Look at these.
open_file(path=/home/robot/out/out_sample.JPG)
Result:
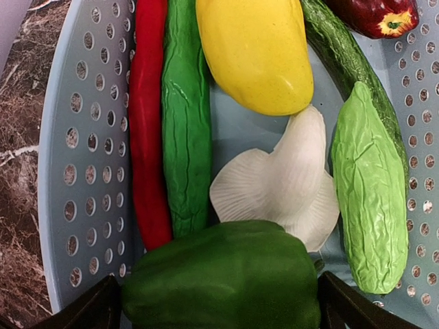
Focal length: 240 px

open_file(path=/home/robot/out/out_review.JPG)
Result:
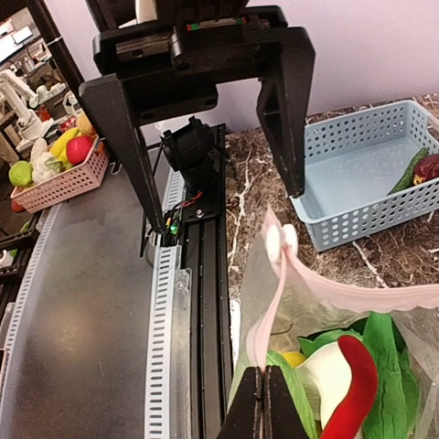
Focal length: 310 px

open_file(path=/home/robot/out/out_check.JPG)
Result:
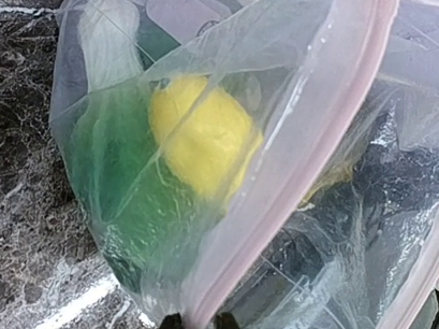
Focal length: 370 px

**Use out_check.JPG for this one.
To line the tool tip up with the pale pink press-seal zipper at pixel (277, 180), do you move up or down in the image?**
Seen from the hand camera, aiming at the pale pink press-seal zipper at pixel (277, 180) calls for a shift up.

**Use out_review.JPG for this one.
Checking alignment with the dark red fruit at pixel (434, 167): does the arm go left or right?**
Horizontally, the dark red fruit at pixel (434, 167) is offset from the gripper to the right.

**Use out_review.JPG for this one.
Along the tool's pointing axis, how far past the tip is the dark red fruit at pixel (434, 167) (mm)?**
Projected onto the approach axis, the distance from the fingertips to the dark red fruit at pixel (434, 167) comes to 348 mm.

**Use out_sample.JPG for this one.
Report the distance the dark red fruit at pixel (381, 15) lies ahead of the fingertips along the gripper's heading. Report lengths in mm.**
The axial distance from the jaws to the dark red fruit at pixel (381, 15) is 60 mm.

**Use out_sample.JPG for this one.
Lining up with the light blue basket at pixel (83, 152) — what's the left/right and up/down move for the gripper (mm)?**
To center the light blue basket at pixel (83, 152) on the tool axis, the gripper moves 59 mm left and 55 mm up.

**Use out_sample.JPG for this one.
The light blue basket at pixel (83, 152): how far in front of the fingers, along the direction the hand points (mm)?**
The approach-axis offset between the TCP and the light blue basket at pixel (83, 152) is 23 mm.

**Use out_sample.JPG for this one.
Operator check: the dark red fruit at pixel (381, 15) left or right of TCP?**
To bring the tool in line with the dark red fruit at pixel (381, 15), nudge it right.

